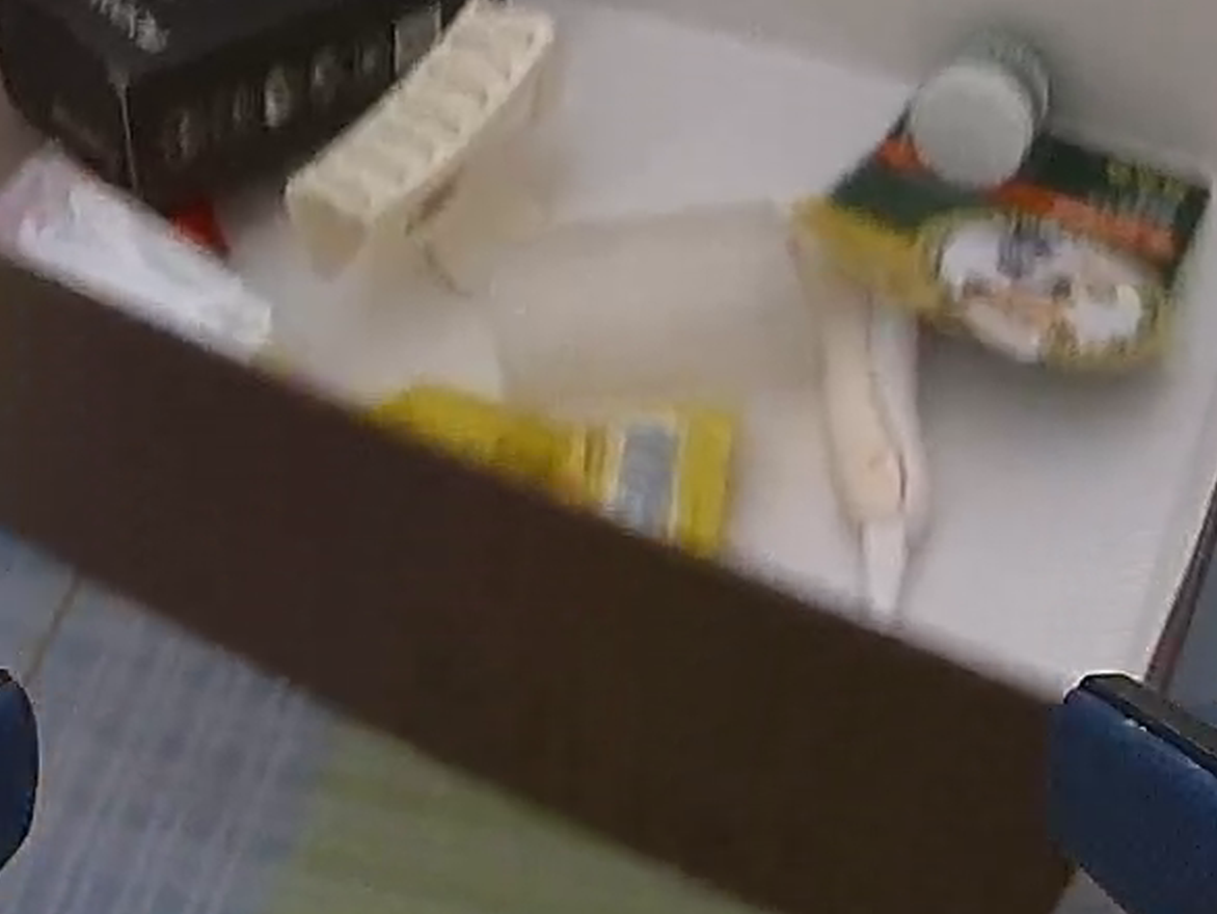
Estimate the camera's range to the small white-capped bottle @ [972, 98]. ~15.6 inches
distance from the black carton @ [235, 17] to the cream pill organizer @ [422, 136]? ~2.5 inches
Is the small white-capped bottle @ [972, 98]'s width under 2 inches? Yes
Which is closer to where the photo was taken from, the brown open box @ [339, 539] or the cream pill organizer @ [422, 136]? The brown open box
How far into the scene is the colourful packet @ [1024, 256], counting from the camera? ~14.8 inches
